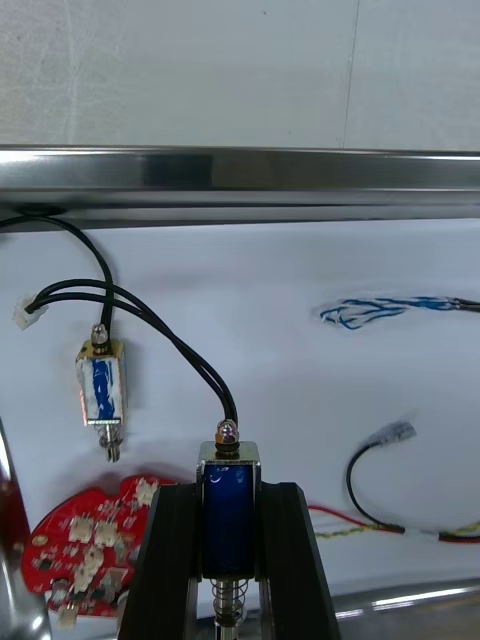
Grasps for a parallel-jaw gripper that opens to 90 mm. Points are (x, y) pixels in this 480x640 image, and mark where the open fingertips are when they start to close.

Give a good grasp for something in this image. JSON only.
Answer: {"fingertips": [[57, 396], [157, 390]]}

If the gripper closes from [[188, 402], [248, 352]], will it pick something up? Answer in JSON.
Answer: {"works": true}

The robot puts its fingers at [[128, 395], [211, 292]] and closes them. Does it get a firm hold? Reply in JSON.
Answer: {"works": false, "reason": "misses"}

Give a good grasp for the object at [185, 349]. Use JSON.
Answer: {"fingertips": [[175, 389], [228, 336]]}

